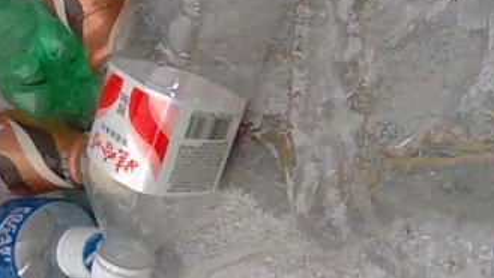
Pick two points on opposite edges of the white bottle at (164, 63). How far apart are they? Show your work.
Real span ≈ 7.0 cm
Opposite edges: (111, 46), (251, 91)
Span in the image = √((251 - 111)² + (91 - 46)²) = 147 px
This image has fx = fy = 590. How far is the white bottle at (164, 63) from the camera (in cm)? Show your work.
Depth = focal length × real span / span in the image = 590 × 7.0 / 147 = 28.1 cm
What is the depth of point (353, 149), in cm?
26.9
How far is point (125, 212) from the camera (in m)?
0.287
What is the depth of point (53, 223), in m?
0.351
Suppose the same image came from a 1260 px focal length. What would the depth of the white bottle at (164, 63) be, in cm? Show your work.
Depth = focal length × real span / span in the image = 1260 × 7.0 / 147 = 60.0 cm
